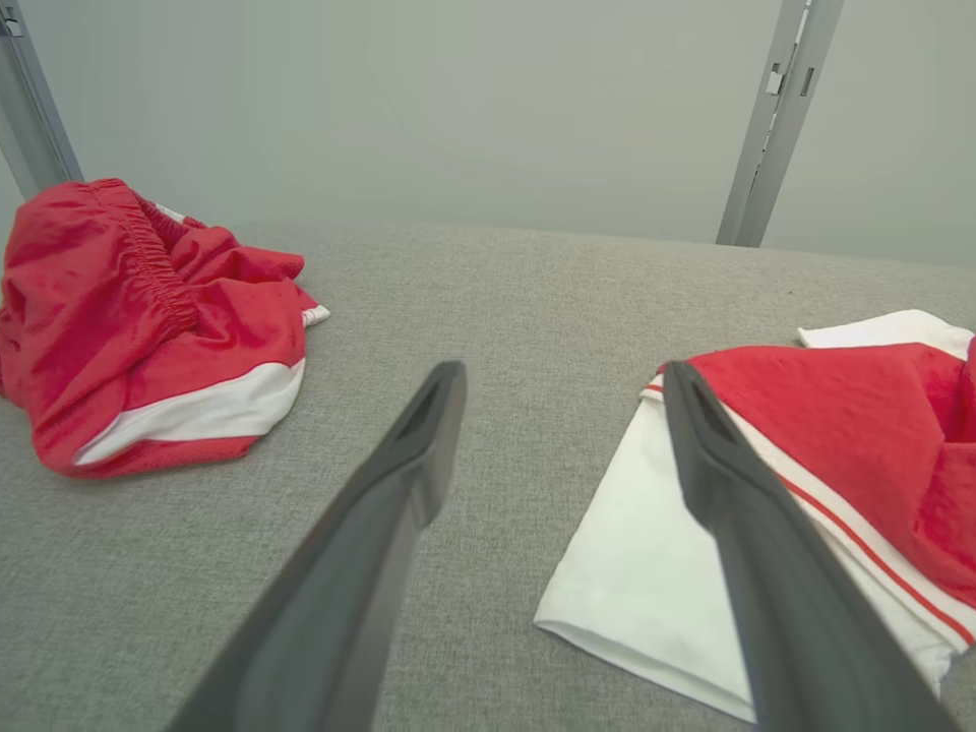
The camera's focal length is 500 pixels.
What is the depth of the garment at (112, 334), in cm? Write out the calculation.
Physical size ≈ 14.2 cm
Edge pixels: (2, 292), (291, 404)
Apparent size = √((291 − 2)² + (404 − 292)²) = 310 px
Depth = focal length × physical size ÷ apparent size = 500 × 14.2 ÷ 310 = 22.9 cm
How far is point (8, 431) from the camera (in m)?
0.228
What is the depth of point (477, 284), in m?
0.351
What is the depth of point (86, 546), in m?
0.183
